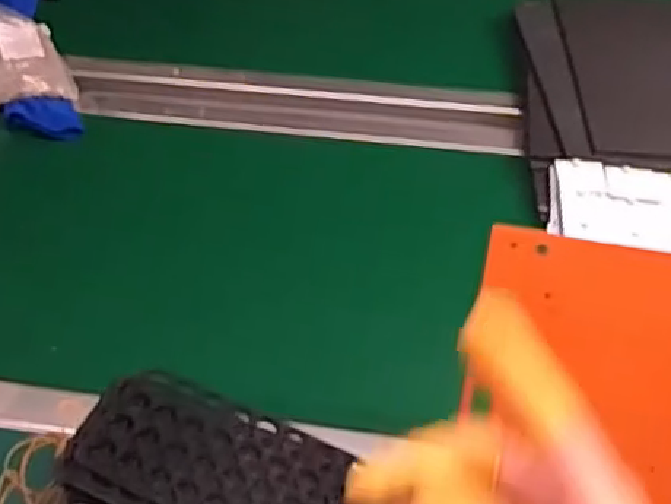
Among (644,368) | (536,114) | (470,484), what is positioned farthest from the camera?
(536,114)

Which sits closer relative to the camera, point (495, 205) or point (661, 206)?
point (661, 206)

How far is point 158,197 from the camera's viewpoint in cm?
102.8

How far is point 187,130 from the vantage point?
101.9cm

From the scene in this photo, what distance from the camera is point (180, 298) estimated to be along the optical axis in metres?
1.05

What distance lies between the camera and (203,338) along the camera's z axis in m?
1.06

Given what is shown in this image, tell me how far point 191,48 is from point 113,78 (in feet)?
0.99

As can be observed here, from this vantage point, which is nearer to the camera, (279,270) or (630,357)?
(630,357)

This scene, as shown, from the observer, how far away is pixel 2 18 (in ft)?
3.39

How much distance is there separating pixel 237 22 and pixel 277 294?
50.6cm

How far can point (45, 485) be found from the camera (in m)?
0.65

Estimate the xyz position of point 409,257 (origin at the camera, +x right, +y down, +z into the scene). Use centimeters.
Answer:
(8.7, 0.7, 105.7)

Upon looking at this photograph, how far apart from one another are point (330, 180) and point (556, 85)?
10.95 inches

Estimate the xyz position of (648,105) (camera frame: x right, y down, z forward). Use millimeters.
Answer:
(348, -164, 1019)

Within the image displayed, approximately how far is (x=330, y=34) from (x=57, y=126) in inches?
22.90

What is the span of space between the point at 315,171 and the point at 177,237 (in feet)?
0.61

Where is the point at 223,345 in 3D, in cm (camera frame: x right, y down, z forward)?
(-14.0, 11.7, 106.9)

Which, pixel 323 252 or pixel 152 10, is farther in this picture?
pixel 152 10

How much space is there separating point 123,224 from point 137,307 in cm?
10.4

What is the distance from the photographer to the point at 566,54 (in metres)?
1.06

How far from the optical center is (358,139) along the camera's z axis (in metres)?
1.05

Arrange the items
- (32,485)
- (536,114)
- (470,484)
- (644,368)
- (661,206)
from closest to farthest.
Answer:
(470,484) < (644,368) < (32,485) < (661,206) < (536,114)

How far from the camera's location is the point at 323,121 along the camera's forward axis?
1061mm
